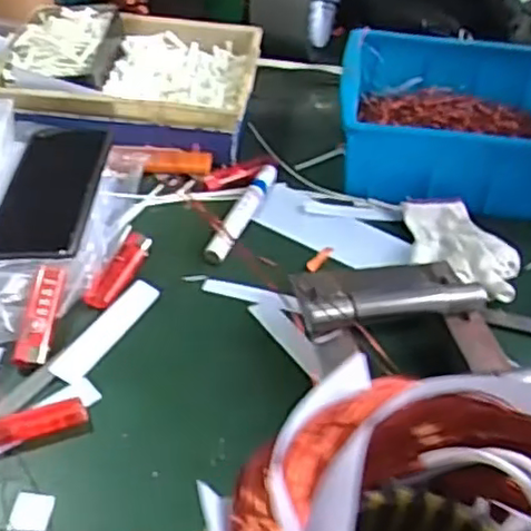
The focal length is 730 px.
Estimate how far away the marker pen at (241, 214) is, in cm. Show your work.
Opposite edges: (273, 166), (208, 261)
True size parallel to the image plane ~ 10.3 cm
Size in pixels = sqrt((273 - 208)**2 + (261 - 166)**2) = 115 px
Distance from the camera = focal length * true size / size in pixels = 730 * 10.3 / 115 = 65.4 cm
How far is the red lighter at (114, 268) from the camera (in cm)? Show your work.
Opposite edges: (147, 237), (90, 307)
True size parallel to the image plane ~ 7.3 cm
Size in pixels = sqrt((147 - 90)**2 + (307 - 237)**2) = 90 px
Distance from the camera = focal length * true size / size in pixels = 730 * 7.3 / 90 = 59.2 cm
